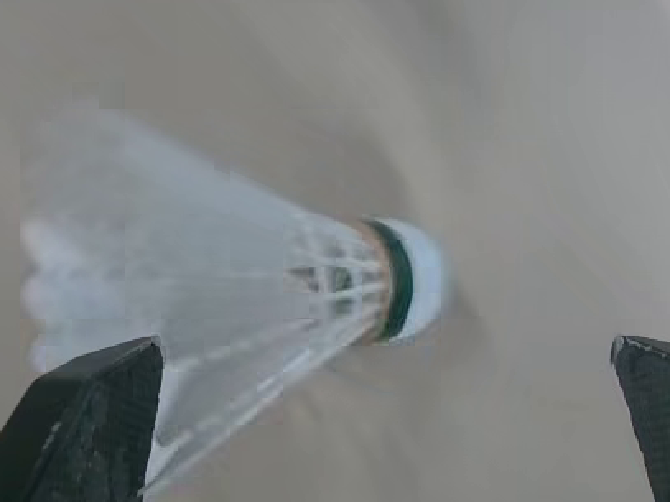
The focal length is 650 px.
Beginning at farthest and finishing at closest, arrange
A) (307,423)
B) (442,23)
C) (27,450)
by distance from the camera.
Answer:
(442,23), (307,423), (27,450)

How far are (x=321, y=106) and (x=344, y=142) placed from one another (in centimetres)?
1.0

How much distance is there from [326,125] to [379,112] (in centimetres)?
1.5

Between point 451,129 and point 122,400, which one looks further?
point 451,129

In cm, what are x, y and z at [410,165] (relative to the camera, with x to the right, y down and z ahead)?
(1.9, -2.1, 16.3)

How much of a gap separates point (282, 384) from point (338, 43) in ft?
0.281

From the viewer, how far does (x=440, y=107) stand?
0.171m

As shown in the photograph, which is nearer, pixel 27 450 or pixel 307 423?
pixel 27 450

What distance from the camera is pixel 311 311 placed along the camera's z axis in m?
0.139

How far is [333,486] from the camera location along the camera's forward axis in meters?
0.136

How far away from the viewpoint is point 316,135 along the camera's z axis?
0.509ft

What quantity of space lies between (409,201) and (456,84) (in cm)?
3.8

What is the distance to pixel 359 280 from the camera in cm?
14.5

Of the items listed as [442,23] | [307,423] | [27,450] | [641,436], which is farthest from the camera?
[442,23]

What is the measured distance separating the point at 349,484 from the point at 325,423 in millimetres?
15

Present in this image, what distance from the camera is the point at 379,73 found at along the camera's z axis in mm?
167

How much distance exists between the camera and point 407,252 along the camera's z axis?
153 mm

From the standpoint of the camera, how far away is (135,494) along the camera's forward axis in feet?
0.273

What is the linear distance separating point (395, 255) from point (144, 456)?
0.261ft

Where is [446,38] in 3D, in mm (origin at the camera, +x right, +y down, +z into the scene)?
(30, -57, 177)

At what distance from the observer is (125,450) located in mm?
81

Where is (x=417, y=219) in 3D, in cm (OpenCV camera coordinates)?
(2.0, -0.7, 15.9)

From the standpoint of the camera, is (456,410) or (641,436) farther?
(456,410)
